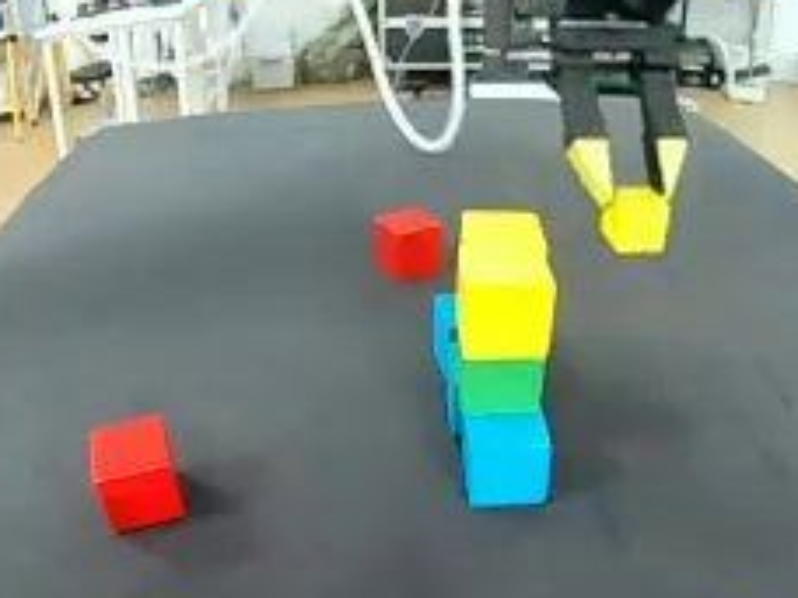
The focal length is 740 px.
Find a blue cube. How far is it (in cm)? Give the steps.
Pixel: (509, 445)
Opposite edges: (463, 459), (551, 459)
Apparent size = 551 − 463 = 88 px
Actual size ≈ 3.2 cm
Depth = focal length × actual size ÷ apparent size = 740 × 3.2 ÷ 88 = 26.9 cm
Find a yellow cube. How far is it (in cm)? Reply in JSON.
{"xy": [635, 225], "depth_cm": 42.9}
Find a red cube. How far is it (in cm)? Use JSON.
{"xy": [134, 473], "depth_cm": 24.6}
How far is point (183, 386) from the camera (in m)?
0.337
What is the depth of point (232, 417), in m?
0.320
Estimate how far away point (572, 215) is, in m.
0.516
